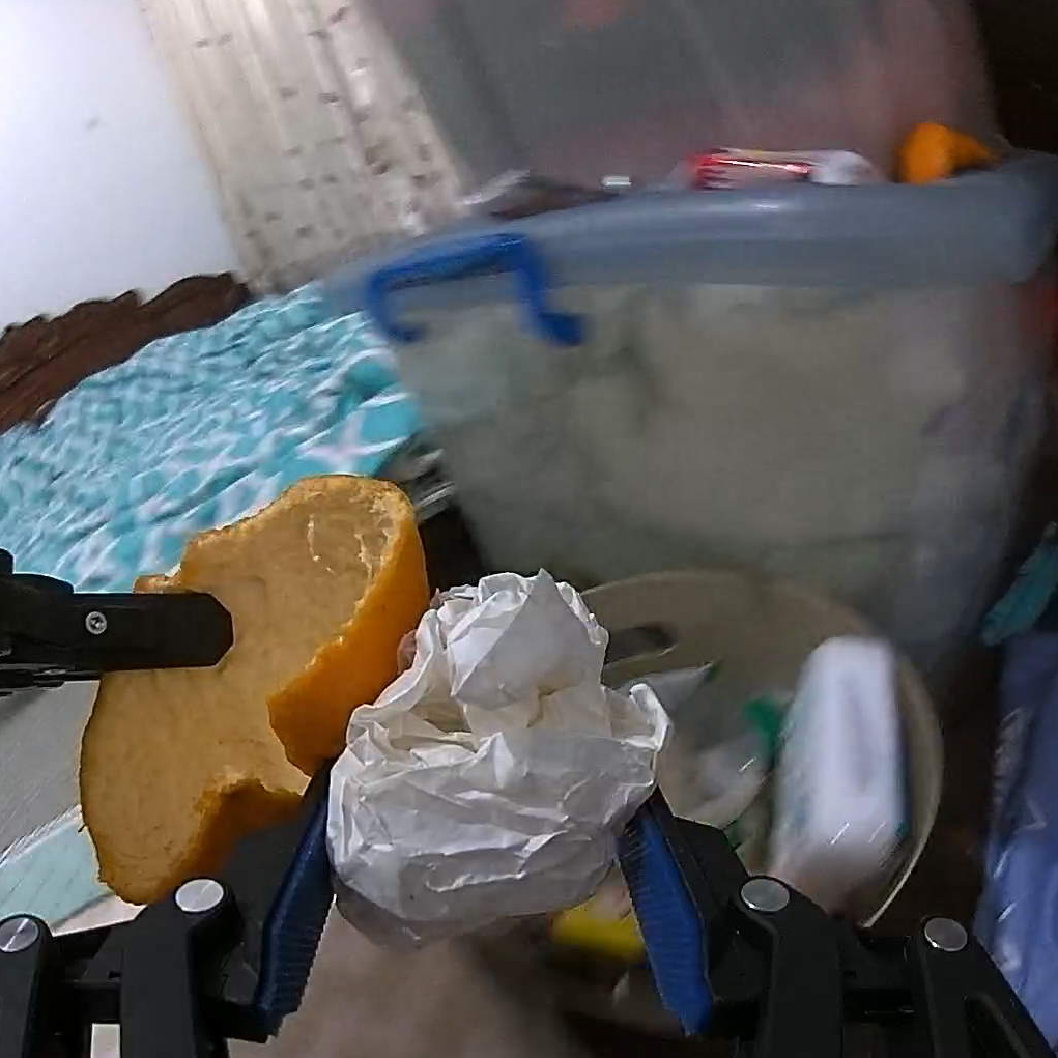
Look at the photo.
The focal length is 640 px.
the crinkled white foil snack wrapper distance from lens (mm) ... 95
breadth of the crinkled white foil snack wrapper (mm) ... 48
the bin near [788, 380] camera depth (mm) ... 210
